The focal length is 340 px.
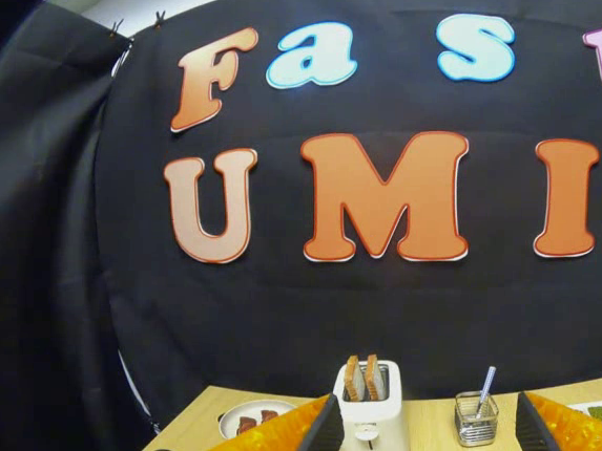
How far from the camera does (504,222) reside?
0.619m

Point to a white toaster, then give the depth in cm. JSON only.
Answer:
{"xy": [373, 419], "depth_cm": 44.6}

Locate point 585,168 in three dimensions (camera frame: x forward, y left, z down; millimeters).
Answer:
(553, -596, -168)

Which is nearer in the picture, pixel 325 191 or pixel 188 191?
pixel 325 191

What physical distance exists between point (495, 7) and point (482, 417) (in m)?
1.097

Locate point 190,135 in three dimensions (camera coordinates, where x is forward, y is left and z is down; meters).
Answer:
(0.900, 0.324, -0.280)

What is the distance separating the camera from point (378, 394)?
20.89 inches

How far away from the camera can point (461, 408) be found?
52.8 cm

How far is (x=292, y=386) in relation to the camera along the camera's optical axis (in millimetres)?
830

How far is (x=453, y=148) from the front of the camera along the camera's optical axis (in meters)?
0.653

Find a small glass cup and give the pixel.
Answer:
[475,422]

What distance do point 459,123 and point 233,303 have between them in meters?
0.735

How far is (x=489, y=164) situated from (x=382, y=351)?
1.771 ft

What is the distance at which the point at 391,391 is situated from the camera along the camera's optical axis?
50.8 cm

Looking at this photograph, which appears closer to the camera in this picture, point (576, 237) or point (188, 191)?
point (576, 237)

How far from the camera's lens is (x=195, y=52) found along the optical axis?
2.990 ft

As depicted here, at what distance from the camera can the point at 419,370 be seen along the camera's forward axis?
695mm

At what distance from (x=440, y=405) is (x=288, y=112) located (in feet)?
2.879

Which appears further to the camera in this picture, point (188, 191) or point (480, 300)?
point (188, 191)
